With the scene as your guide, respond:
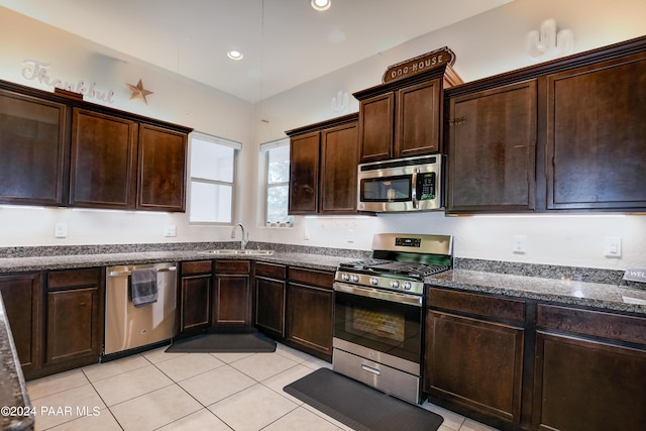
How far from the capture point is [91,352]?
2.69 meters

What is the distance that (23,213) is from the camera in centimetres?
287

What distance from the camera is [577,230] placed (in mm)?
2234

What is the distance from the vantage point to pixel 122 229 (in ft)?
11.4

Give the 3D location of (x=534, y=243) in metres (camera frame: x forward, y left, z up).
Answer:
(2.39, -1.57, -0.21)

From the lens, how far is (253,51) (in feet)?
11.3

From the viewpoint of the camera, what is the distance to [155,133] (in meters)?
3.43

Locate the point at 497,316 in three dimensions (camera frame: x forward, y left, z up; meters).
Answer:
(1.96, -1.06, -0.61)

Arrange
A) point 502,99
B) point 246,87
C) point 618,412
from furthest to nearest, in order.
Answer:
point 246,87, point 502,99, point 618,412

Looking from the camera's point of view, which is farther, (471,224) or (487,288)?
(471,224)

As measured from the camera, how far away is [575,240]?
2240mm

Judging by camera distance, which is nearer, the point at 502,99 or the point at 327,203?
the point at 502,99

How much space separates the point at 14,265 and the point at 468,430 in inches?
130

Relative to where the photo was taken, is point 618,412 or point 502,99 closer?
point 618,412

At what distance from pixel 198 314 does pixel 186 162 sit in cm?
174

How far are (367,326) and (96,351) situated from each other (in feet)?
7.48

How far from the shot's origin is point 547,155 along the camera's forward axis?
2.12 m

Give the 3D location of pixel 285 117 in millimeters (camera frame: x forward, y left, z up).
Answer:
(4375, 513, 1326)

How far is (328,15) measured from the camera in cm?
283

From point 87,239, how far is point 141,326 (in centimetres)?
108

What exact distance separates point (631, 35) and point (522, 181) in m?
1.21

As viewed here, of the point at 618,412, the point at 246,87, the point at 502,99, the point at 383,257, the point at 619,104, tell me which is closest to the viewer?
the point at 618,412

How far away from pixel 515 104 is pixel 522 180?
0.54 metres
